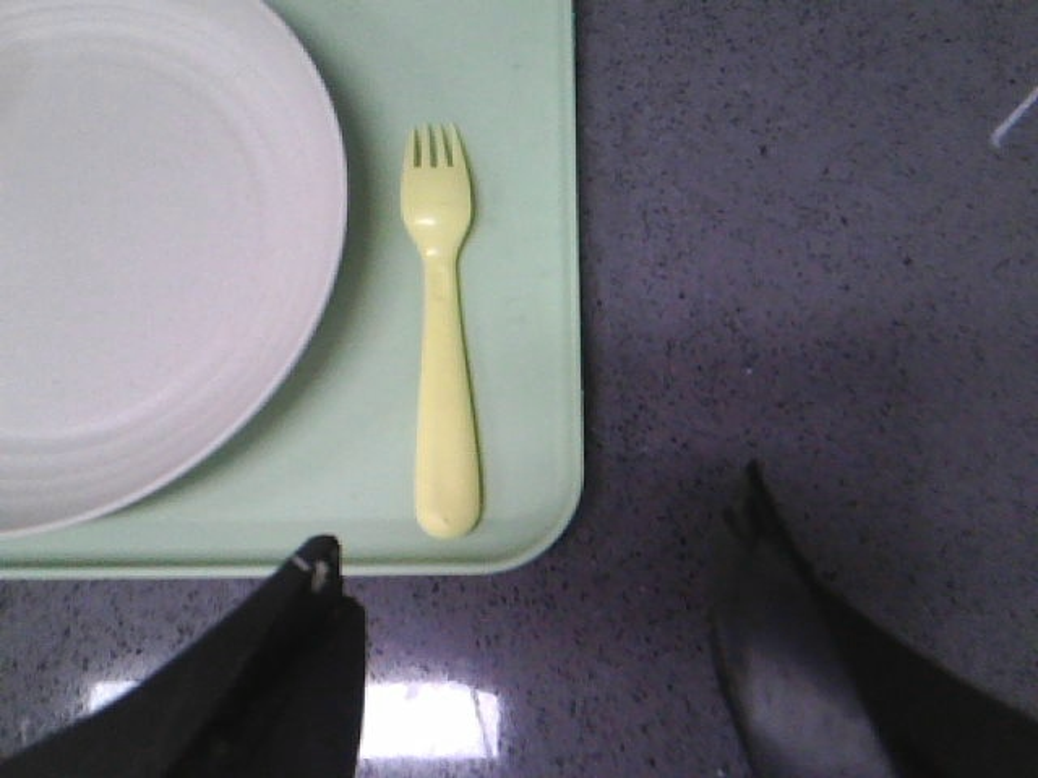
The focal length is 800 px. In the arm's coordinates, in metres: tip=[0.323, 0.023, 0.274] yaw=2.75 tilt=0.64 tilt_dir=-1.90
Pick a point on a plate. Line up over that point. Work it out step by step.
Plate: pixel (174, 166)
Spot straight below the gripper: (556, 594)
Offset right in the picture ≈ -0.140 m
Offset up in the picture ≈ 0.162 m
Picture right, in the arm's axes = (cos(yaw), sin(yaw)) = (cos(2.75), sin(2.75)) = (-0.924, 0.382)
Picture up, in the arm's axes = (-sin(yaw), cos(yaw)) = (-0.382, -0.924)
Move = offset right × picture right + offset up × picture up = -0.140 × (-0.924, 0.382) + 0.162 × (-0.382, -0.924) = (0.067, -0.203) m
Goal = tip + move = (0.323, 0.023) + (0.067, -0.203) = (0.390, -0.180) m
Length of the move = √(0.067² + (-0.203)²) = 0.214 m
Lined up already (within 0.02 m)? 0.214 ≥ 0.02, so no
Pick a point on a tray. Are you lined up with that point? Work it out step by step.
Tray: pixel (321, 462)
Spot straight below the gripper: (556, 594)
Offset right in the picture ≈ -0.082 m
Offset up in the picture ≈ 0.046 m
Picture right, in the arm's axes = (cos(yaw), sin(yaw)) = (cos(2.75), sin(2.75)) = (-0.924, 0.382)
Picture up, in the arm's axes = (-sin(yaw), cos(yaw)) = (-0.382, -0.924)
Move = offset right × picture right + offset up × picture up = -0.082 × (-0.924, 0.382) + 0.046 × (-0.382, -0.924) = (0.058, -0.074) m
Goal = tip + move = (0.323, 0.023) + (0.058, -0.074) = (0.381, -0.051) m
Length of the move = √(0.058² + (-0.074)²) = 0.094 m
Lined up (within 0.02 m)? 0.094 ≥ 0.02, so no
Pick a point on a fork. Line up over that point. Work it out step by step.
Fork: pixel (433, 179)
Spot straight below the gripper: (556, 594)
Offset right in the picture ≈ -0.040 m
Offset up in the picture ≈ 0.150 m
Picture right, in the arm's axes = (cos(yaw), sin(yaw)) = (cos(2.75), sin(2.75)) = (-0.924, 0.382)
Picture up, in the arm's axes = (-sin(yaw), cos(yaw)) = (-0.382, -0.924)
Move = offset right × picture right + offset up × picture up = -0.040 × (-0.924, 0.382) + 0.150 × (-0.382, -0.924) = (-0.020, -0.154) m
Goal = tip + move = (0.323, 0.023) + (-0.020, -0.154) = (0.303, -0.131) m
Length of the move = √((-0.020)² + (-0.154)²) = 0.155 m
Lined up already (within 0.02 m)? 0.155 ≥ 0.02, so no
